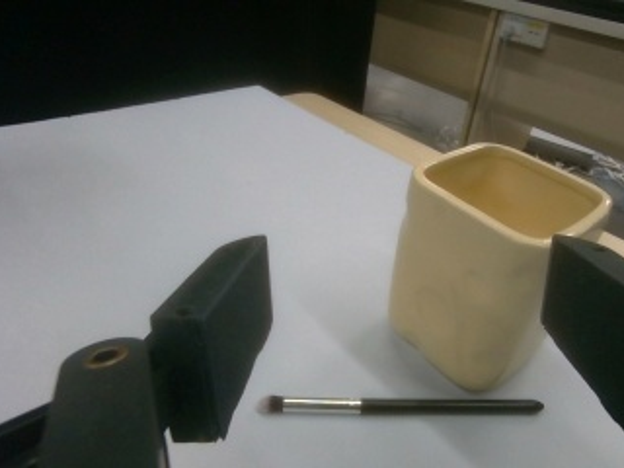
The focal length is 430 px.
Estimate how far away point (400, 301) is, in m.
0.25
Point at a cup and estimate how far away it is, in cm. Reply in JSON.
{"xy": [492, 260], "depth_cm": 18.7}
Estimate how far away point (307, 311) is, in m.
0.28
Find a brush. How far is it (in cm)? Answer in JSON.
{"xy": [400, 404], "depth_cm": 22.7}
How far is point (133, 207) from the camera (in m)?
0.34
